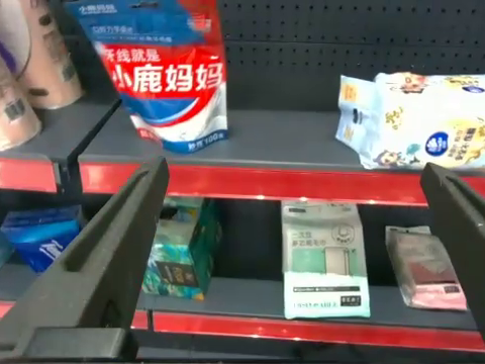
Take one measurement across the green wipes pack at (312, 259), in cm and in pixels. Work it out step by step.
Real span ≈ 16.9 cm
Opposite edges: (284, 260), (364, 258)
Span in the image = √((364 - 284)² + (260 - 258)²) = 80 px
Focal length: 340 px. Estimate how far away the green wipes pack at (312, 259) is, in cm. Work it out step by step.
Distance from the camera = focal length · real span / span in the image = 340 · 16.9 / 80 = 71.8 cm
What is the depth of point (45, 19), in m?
0.482
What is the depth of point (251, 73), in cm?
65.3
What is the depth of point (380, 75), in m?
0.384
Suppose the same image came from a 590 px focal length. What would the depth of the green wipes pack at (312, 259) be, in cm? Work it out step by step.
Distance from the camera = focal length · real span / span in the image = 590 · 16.9 / 80 = 124.6 cm
